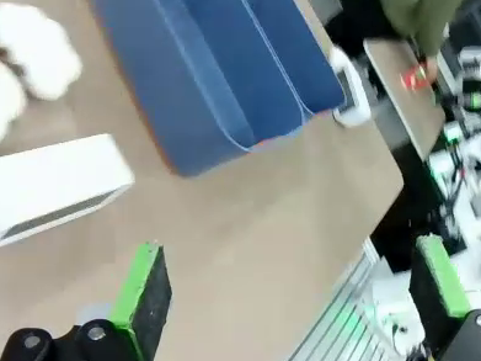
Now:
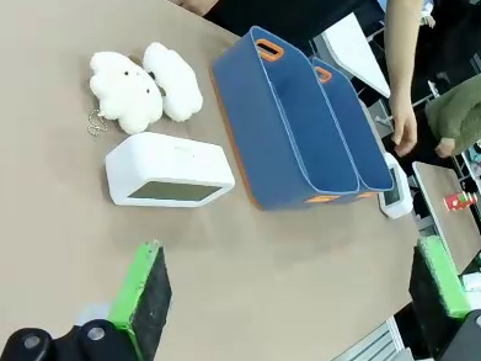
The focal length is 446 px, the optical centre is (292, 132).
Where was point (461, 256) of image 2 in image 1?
[426, 139]
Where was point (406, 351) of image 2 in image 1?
[382, 262]
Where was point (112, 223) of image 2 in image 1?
out of view
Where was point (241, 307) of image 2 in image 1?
[179, 316]
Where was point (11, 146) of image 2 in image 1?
out of view
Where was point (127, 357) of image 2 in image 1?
on the gripper
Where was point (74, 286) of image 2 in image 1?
out of view
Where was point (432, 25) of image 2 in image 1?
out of view
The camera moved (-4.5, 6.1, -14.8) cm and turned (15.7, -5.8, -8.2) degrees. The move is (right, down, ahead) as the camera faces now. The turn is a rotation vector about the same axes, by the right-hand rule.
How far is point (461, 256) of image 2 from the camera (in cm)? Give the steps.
Match in image 1: (426, 139)
Lens distortion: too large to triangulate
Depth ≈ 218.6 cm
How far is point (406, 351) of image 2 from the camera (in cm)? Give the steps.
Match in image 1: (382, 262)
Lens distortion: too large to triangulate
Depth ≈ 114.0 cm
